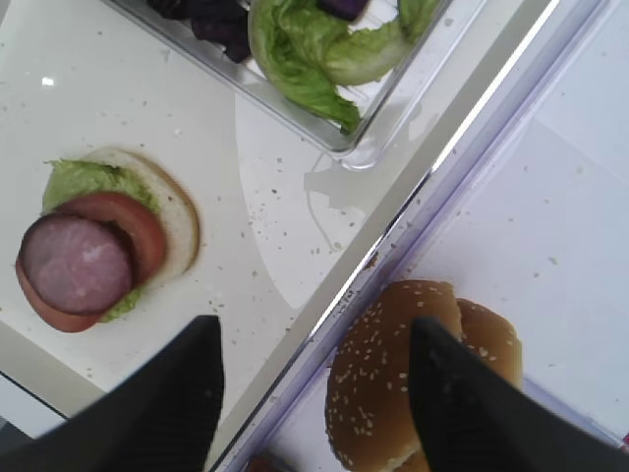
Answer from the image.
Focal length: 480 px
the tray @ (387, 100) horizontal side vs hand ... right
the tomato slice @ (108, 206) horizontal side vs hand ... left
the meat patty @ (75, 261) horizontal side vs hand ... left
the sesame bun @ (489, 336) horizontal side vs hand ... right
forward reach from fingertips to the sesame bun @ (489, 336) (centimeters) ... 7.2
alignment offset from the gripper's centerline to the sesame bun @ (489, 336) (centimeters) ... 7.3 right, then 4.6 down
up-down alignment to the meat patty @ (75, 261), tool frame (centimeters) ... 3.7 down
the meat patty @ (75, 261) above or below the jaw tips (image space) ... above
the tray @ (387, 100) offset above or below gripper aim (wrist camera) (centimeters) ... 4.7 up
